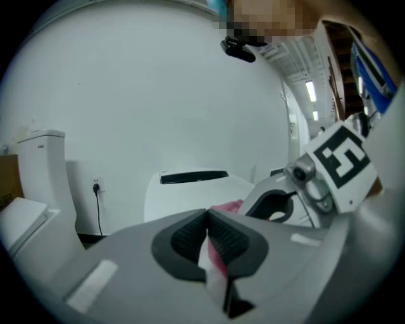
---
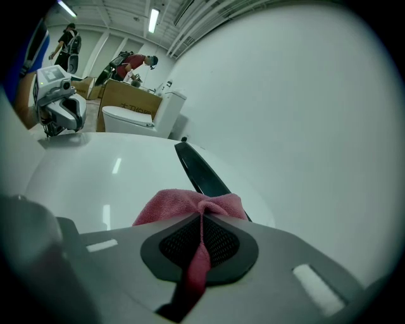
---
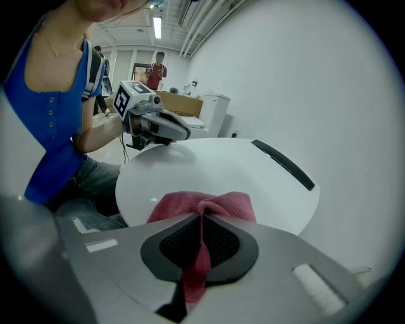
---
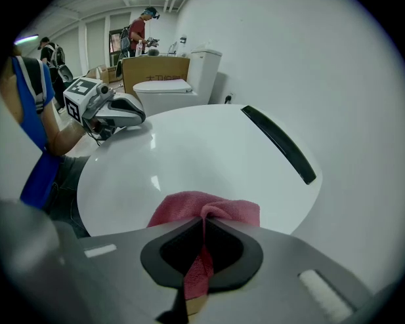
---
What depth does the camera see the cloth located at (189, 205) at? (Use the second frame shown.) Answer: 4.4 inches.
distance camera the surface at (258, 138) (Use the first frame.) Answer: 37.7 inches.
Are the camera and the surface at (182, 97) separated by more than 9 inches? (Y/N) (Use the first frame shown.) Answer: Y.
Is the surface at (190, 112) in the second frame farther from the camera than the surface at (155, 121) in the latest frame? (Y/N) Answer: Y.
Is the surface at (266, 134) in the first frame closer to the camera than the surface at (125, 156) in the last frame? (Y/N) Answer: N.
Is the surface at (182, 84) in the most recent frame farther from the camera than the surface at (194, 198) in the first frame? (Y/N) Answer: Y.
